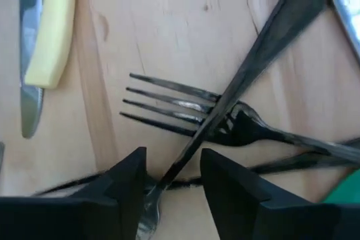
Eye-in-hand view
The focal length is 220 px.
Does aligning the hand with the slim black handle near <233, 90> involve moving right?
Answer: Yes
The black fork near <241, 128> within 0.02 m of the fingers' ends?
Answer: No
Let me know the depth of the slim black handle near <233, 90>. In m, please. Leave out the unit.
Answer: 0.110
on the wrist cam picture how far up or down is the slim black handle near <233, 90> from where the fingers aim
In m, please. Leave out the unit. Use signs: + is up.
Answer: +0.033
